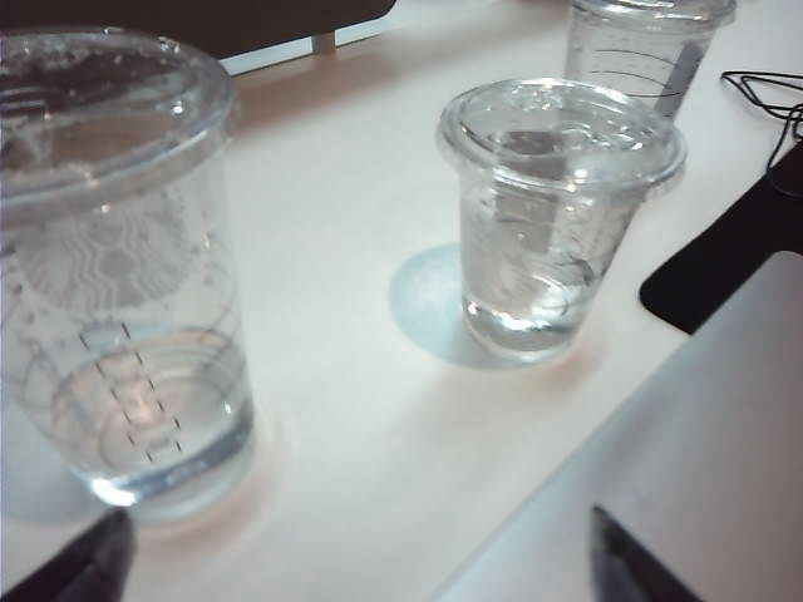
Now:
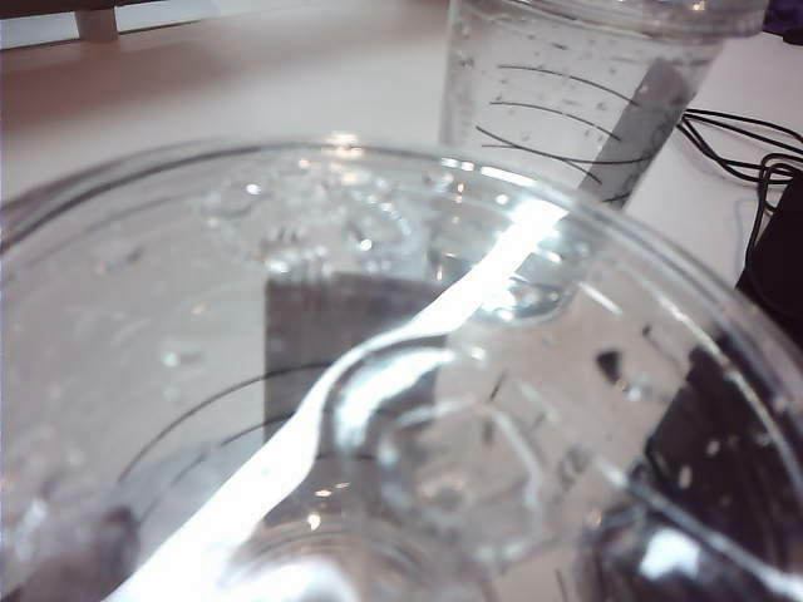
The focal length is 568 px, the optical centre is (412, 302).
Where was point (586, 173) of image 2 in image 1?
[640, 103]
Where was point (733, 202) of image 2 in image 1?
[767, 133]
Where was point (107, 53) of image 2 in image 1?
[330, 62]
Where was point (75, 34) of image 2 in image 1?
[311, 50]
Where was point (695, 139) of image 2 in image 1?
[747, 93]
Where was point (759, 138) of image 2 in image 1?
[802, 89]
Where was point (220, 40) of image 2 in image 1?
[395, 48]
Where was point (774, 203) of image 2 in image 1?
[799, 132]
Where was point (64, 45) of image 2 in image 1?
[304, 59]
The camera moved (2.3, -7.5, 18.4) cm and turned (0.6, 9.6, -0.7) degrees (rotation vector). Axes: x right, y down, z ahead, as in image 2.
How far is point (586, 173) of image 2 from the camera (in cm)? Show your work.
Match in image 1: (640, 103)
Lens distortion: small
With the camera's turn undone = (640, 103) rotated by (-0.6, -9.6, 0.7) degrees = (537, 122)
Disparity in y = 122 - 173 = -51 px
Pixels from centre = 122 - 302 = -180 px
Depth = (focal length * move down - pixels from centre * move ahead) / disparity = (568 * (-7.5) - (-180) * 18.4) / (-51) = (-4260 - (-3312)) / (-51) = -948 / (-51) = 18.6 cm
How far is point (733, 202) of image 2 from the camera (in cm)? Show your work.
Match in image 1: (767, 133)
Lens distortion: small
With the camera's turn undone = (767, 133) rotated by (-0.6, -9.6, 0.7) degrees = (647, 157)
Disparity in x = 647 - 733 = -86 px
Pixels from centre = 647 - 412 = 235 px
Depth = (focal length * move right - pixels from centre * move ahead) / disparity = (568 * 2.3 - 235 * 18.4) / (-86) = (1306.4 - 4324) / (-86) = -3017.6 / (-86) = 35.1 cm
